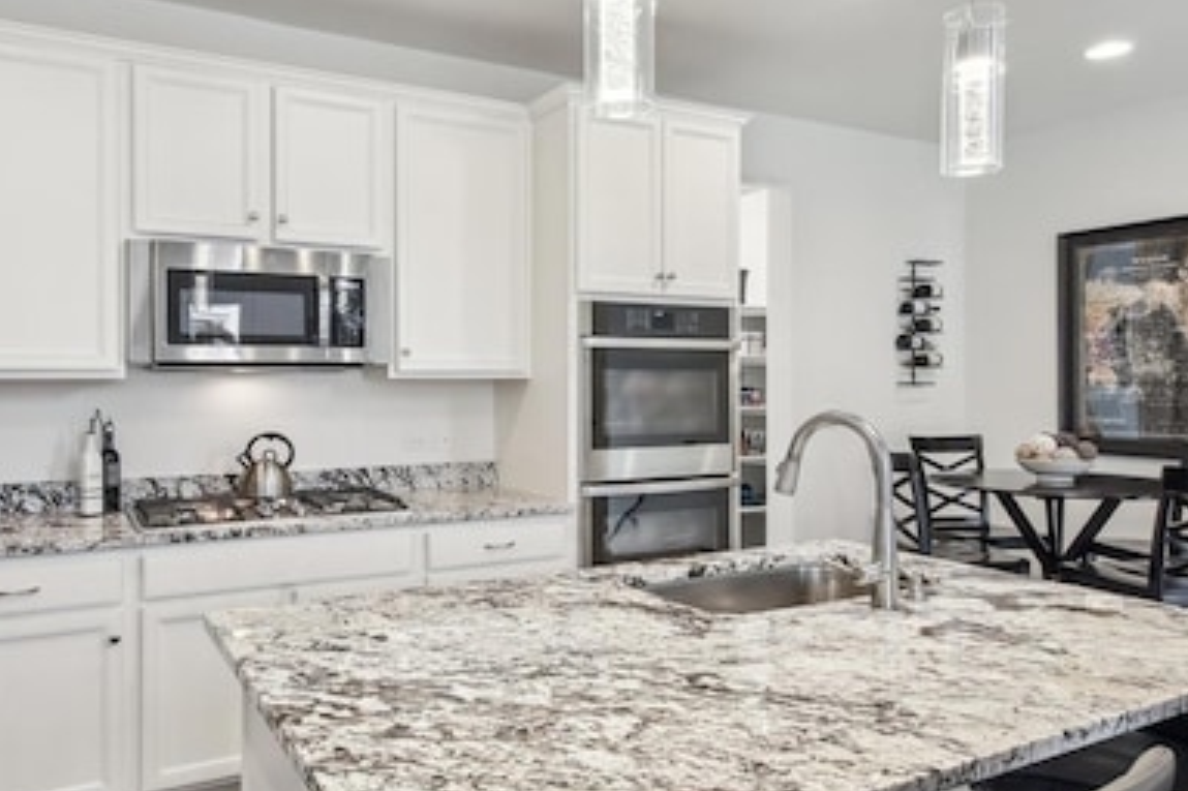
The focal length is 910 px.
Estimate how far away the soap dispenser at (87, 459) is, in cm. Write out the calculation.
Edges: (92, 413), (93, 518)
Actual span ≈ 34.1 cm
Span in pixels = sqrt((93 - 92)^2 + (518 - 413)^2) = 105 px
Distance from the camera = focal length * actual span / span in pixels = 910 * 34.1 / 105 = 295.5 cm
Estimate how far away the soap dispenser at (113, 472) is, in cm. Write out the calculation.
Edges: (110, 419), (113, 514)
Actual span ≈ 32.0 cm
Span in pixels = sqrt((113 - 110)^2 + (514 - 419)^2) = 95 px
Distance from the camera = focal length * actual span / span in pixels = 910 * 32.0 / 95 = 306.5 cm
